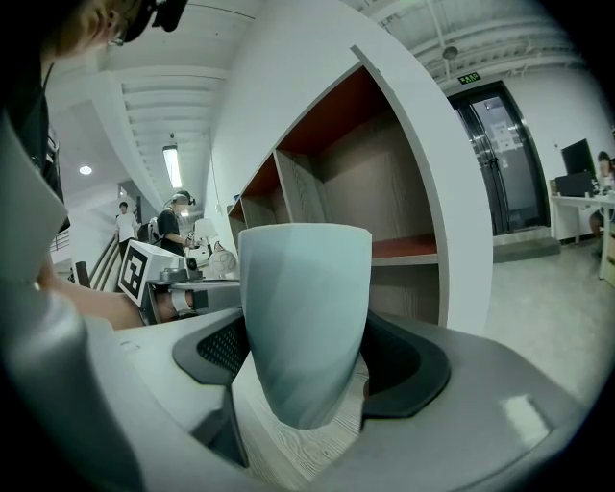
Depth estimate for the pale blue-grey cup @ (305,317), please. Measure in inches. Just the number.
2.1
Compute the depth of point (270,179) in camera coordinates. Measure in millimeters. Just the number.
459
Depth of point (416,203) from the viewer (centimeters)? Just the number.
23.1
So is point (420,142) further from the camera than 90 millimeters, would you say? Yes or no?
Yes.
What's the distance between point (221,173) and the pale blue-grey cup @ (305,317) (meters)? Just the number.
1.682
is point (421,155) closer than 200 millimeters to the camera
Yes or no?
Yes.
